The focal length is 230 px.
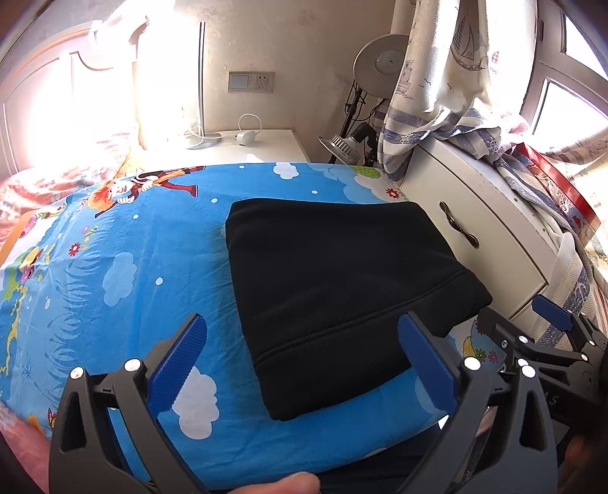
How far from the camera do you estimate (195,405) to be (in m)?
0.189

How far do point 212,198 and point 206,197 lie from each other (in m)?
0.015

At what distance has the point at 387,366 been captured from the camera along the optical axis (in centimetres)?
19.8

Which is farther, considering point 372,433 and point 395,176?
point 395,176

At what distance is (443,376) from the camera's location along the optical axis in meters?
0.064

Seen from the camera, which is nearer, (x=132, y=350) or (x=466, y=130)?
(x=132, y=350)

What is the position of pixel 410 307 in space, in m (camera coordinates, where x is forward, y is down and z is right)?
(0.231, 0.062, 0.117)

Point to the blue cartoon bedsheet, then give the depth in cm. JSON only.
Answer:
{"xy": [152, 236], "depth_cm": 34.1}

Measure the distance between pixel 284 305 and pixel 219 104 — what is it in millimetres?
844

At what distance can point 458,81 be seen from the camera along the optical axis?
0.376m

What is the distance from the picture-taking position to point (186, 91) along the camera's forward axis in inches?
25.45

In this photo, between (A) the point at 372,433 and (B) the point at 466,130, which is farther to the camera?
(B) the point at 466,130

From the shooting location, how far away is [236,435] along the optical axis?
17.6 centimetres

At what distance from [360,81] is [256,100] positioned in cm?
39.9

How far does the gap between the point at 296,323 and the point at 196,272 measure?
17.5cm

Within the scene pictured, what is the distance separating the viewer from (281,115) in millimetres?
822

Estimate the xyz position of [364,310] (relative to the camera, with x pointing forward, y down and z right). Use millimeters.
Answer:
(228, 61, 63)

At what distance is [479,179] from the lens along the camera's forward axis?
312 mm
